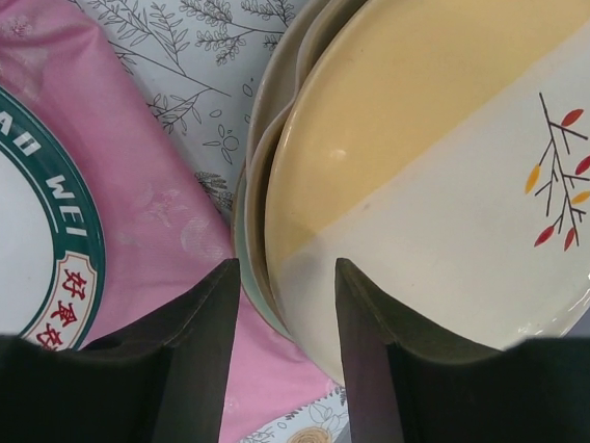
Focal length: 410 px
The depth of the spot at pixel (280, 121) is 14cm.
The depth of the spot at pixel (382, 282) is 18cm.
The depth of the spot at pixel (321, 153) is 15cm.
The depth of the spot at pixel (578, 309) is 23cm.
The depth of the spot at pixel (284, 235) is 15cm.
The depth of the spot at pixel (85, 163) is 19cm.
